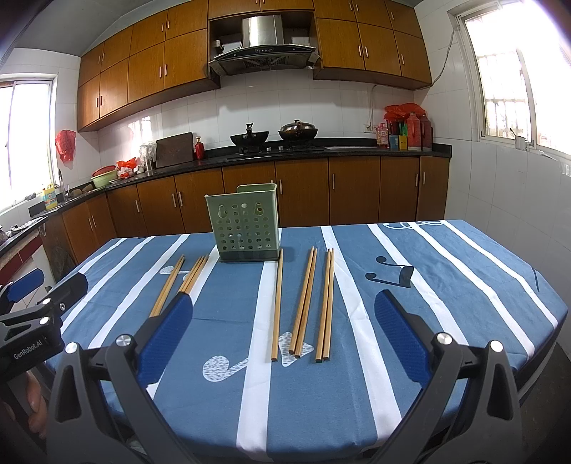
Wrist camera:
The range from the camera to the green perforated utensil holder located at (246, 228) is 41.3 cm.
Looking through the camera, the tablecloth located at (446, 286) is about 29.9 cm away.
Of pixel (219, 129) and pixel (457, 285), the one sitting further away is pixel (219, 129).
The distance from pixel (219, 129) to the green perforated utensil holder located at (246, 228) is 181.6 cm.
